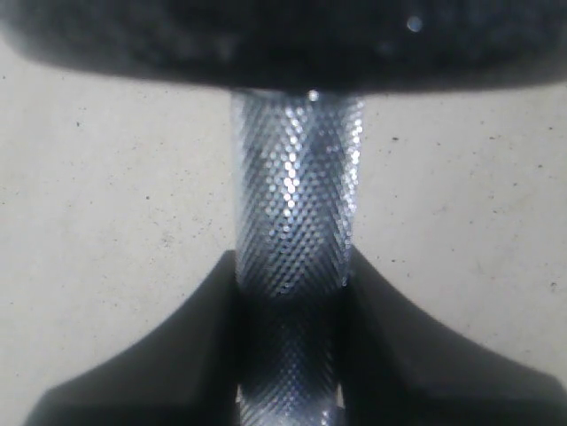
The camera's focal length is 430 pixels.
the surface at (x=477, y=246)/the surface at (x=283, y=407) closer to camera	The surface at (x=283, y=407)
the surface at (x=333, y=154) or the surface at (x=23, y=106) in front	The surface at (x=333, y=154)
line length the surface at (x=313, y=191) to the surface at (x=333, y=154)	0.008 meters
the surface at (x=20, y=70) depth from viewpoint	0.301 meters
